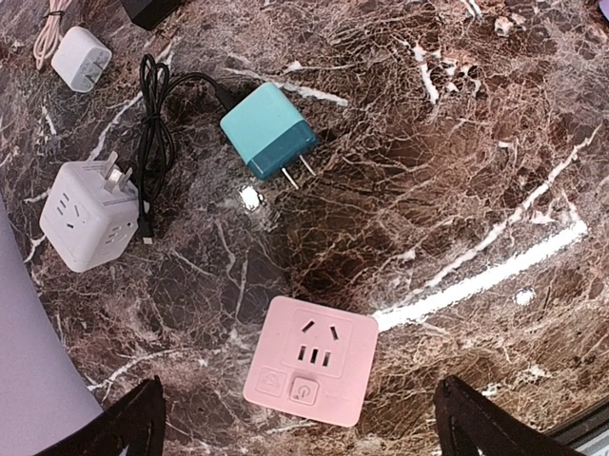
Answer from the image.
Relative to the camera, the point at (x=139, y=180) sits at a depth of 20.1 cm.
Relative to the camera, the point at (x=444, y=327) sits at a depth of 20.0 cm.
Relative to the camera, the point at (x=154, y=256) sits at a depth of 23.5 cm.
